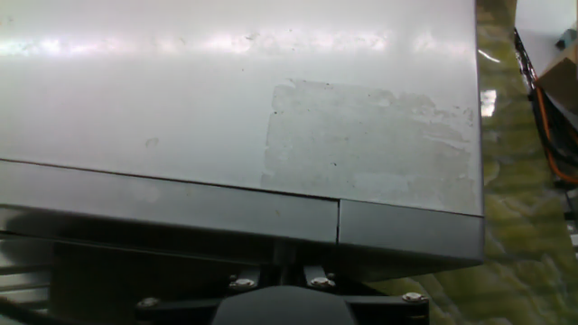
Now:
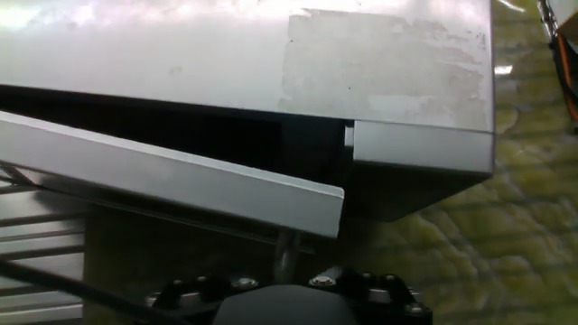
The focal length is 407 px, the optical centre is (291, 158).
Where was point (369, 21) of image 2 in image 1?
[355, 94]
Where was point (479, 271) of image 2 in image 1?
out of view
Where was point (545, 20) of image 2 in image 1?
[524, 71]
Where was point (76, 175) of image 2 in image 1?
moved
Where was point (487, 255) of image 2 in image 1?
[471, 313]
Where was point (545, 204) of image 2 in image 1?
[529, 260]
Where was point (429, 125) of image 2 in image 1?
[417, 207]
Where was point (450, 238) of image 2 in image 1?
[434, 298]
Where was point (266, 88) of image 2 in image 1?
[247, 163]
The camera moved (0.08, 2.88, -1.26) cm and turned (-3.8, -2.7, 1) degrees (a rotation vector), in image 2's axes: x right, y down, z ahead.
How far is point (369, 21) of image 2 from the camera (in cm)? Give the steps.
Match in image 1: (355, 94)
Lens distortion: small
Corrected for the turn = (355, 94) rotated by (3.8, 2.7, -1) degrees = (374, 64)
Parallax in y = 64 - 21 = 43 px
Pixels from centre = 64 - 158 = -94 px
Depth = (focal length × move down - pixels from centre × move ahead) / parallax = (407 × 2.88 - (-94) × (-1.26)) / 43 = (1172.16 - 118.44) / 43 = 1053.72 / 43 = 24.5 cm
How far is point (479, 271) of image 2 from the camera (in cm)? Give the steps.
Match in image 1: out of view, so can't triangulate
Depth by eye ≈ 46.7 cm
